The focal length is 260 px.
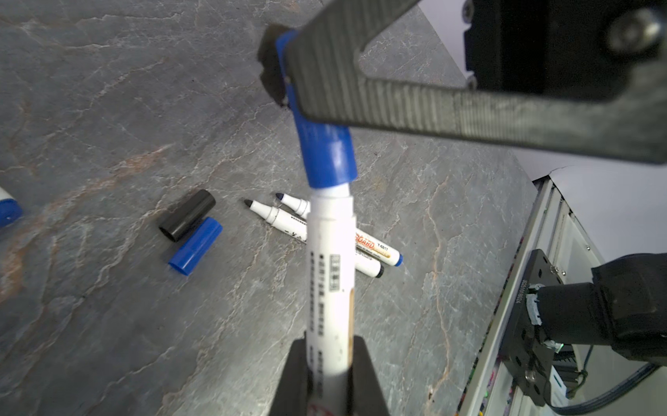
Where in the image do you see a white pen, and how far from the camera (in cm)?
[330,283], 6.2 cm

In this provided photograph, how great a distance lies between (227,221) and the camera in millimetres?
183

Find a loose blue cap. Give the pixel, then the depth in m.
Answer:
(194,246), 0.156 m

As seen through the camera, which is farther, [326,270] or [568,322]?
[568,322]

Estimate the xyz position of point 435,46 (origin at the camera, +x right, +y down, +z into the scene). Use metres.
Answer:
(0.175, -0.261, 0.463)

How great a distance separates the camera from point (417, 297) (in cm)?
25.6

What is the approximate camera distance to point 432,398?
22.9cm

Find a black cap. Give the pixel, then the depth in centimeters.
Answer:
(186, 215), 15.9 centimeters

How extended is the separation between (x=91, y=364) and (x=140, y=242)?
0.059 meters

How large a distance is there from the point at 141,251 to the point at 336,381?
142 millimetres

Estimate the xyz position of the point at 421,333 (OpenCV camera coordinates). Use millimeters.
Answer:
(79, 106, 245)

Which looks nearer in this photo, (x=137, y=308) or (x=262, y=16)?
(x=137, y=308)

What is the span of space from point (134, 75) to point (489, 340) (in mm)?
397

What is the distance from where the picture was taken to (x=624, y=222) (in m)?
0.527

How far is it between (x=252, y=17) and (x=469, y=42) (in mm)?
242

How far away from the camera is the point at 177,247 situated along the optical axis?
16.2cm

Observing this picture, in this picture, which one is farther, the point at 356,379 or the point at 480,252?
the point at 480,252

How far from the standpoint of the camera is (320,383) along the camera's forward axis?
67mm

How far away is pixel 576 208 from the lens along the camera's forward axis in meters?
0.559

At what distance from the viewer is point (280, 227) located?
0.637 ft
